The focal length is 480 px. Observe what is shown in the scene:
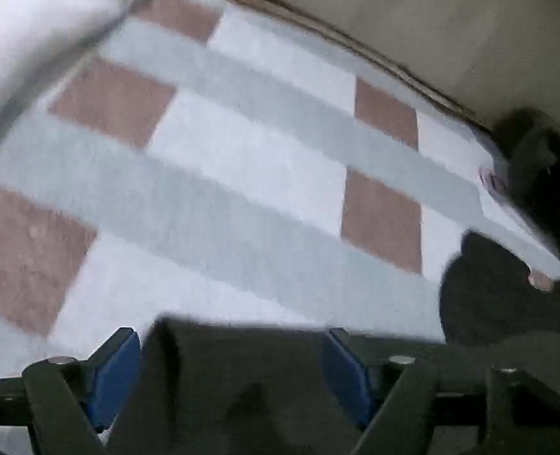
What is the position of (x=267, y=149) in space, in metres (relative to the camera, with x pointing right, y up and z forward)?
(-0.009, 0.059, 0.356)

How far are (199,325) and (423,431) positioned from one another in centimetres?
19.0

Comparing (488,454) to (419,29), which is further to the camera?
(419,29)

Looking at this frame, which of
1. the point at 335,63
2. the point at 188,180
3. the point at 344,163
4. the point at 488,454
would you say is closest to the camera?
the point at 488,454

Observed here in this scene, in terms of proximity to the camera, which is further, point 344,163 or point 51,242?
point 344,163

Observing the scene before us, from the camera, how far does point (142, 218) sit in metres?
0.277

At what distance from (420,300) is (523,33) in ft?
1.081

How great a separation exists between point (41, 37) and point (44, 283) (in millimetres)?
151

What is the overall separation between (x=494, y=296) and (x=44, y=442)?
0.367 metres

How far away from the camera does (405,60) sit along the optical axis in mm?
511

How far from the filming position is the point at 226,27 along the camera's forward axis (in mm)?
430

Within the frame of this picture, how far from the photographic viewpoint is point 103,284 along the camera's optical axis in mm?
245

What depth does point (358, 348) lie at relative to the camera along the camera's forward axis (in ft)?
0.393

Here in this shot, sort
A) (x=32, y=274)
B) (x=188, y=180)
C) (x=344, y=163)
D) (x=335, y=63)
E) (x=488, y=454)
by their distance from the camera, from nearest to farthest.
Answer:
1. (x=488, y=454)
2. (x=32, y=274)
3. (x=188, y=180)
4. (x=344, y=163)
5. (x=335, y=63)

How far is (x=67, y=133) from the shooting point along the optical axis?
11.27 inches

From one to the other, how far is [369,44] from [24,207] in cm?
40.9

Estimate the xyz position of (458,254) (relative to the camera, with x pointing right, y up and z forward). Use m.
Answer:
(0.150, -0.022, 0.382)

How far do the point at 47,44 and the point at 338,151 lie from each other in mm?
238

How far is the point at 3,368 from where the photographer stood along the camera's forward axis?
197 mm

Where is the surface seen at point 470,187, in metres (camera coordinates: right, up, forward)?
(0.190, 0.039, 0.449)

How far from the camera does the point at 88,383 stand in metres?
0.097

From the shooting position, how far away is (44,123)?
282mm

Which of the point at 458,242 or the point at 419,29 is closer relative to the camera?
the point at 458,242
